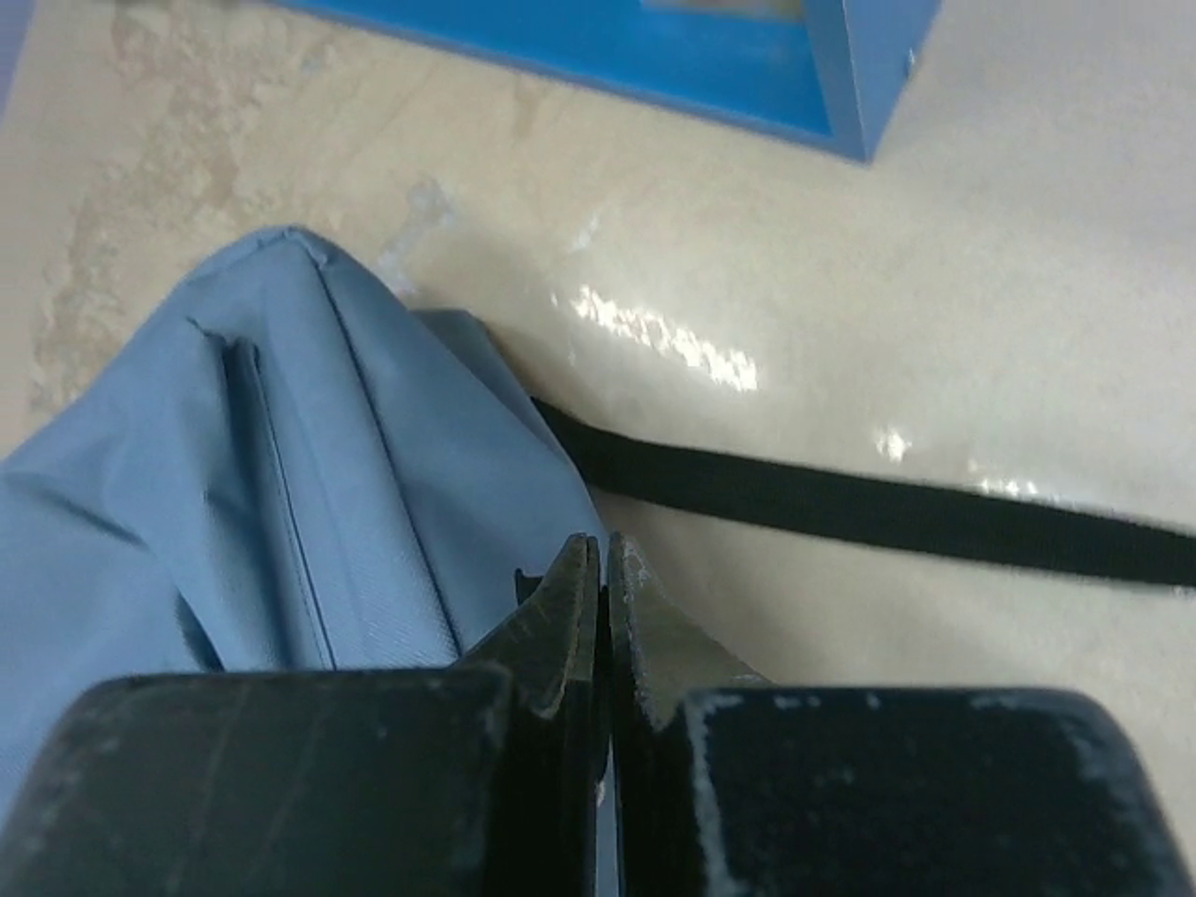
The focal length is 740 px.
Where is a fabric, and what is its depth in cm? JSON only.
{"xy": [309, 477], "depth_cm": 21.9}
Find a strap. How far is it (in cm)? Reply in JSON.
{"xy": [940, 522], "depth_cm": 24.9}
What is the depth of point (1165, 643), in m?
0.225
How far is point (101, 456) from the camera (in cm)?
24.3
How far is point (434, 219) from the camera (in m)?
0.334
